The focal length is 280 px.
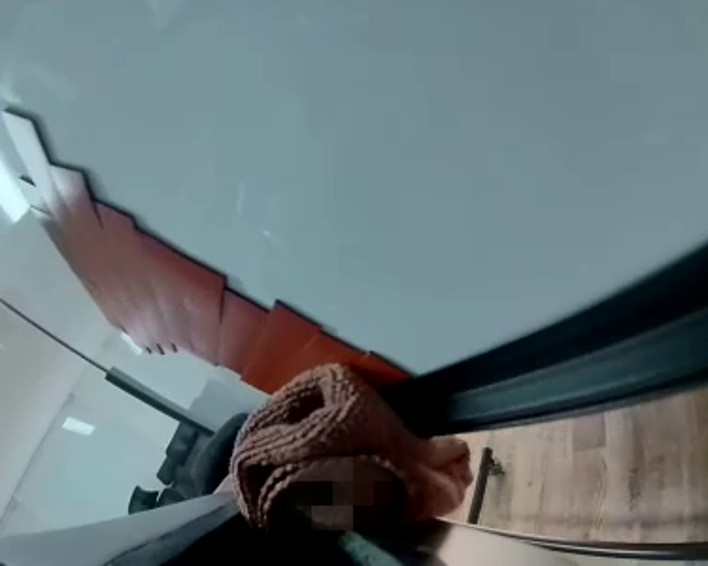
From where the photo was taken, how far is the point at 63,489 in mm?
1200

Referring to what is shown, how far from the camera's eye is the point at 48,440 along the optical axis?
52.87 inches

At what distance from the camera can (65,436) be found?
145.7cm

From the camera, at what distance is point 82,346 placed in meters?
1.96

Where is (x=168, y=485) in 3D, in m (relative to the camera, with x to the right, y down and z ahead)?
(-1.492, 1.662, 1.634)

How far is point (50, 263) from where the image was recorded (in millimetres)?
1921

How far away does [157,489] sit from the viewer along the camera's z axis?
1.66 metres

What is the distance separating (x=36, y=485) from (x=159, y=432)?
1.34 m

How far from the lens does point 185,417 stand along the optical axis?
479 millimetres

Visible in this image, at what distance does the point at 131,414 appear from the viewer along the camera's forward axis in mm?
1898

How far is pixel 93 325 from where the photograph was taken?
83.70 inches

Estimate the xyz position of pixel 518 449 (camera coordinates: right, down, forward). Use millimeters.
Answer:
(642, 571, 915)

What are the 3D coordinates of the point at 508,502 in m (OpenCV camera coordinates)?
(0.568, 0.686, 0.761)
